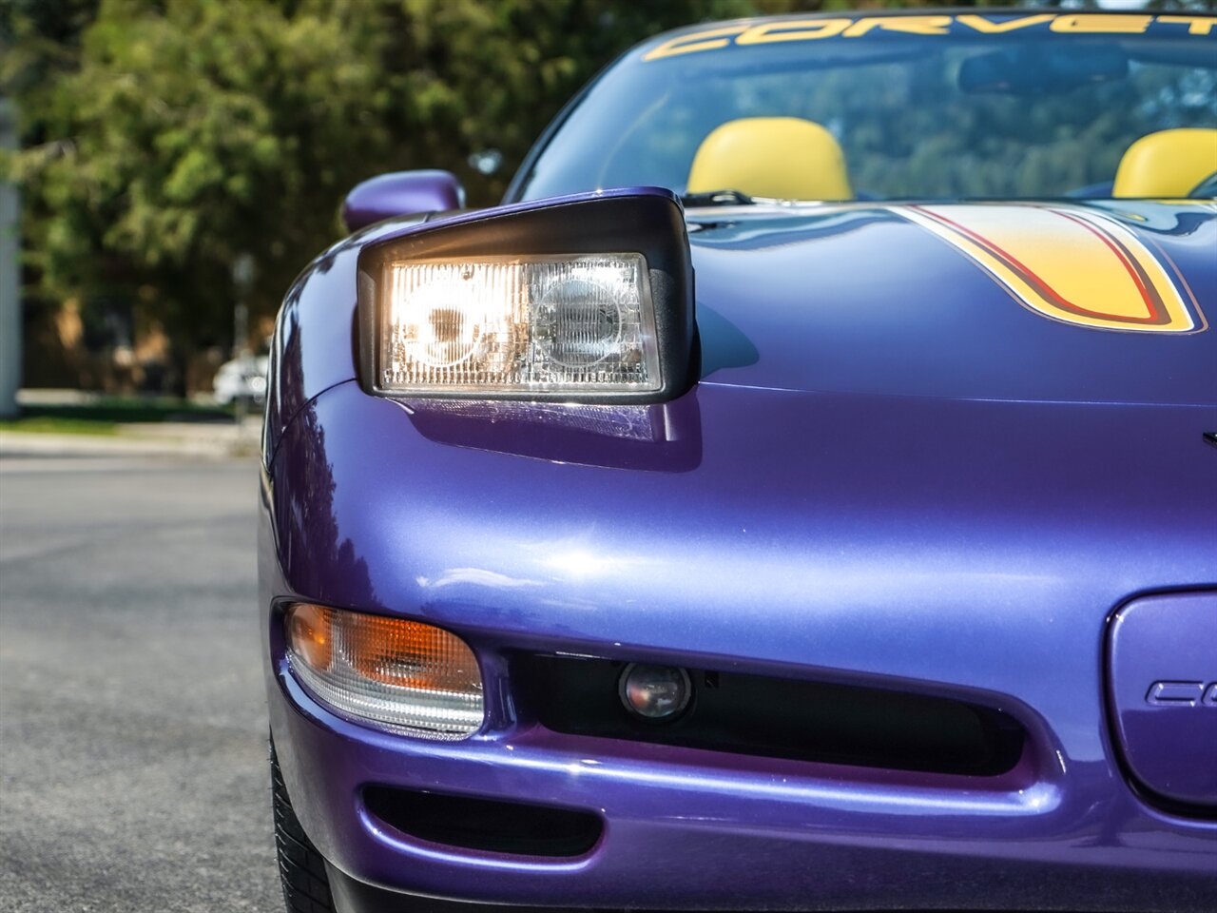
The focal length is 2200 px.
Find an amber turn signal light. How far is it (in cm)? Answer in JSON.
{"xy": [386, 670], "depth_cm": 176.6}
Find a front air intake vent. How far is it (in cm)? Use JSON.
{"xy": [779, 717], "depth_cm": 173.8}
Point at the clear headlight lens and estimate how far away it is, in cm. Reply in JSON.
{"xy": [518, 326], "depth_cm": 188.4}
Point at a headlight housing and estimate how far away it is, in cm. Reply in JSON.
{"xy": [534, 303], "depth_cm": 188.7}
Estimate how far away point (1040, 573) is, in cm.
167.8
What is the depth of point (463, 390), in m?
1.856
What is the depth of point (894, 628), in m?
1.682
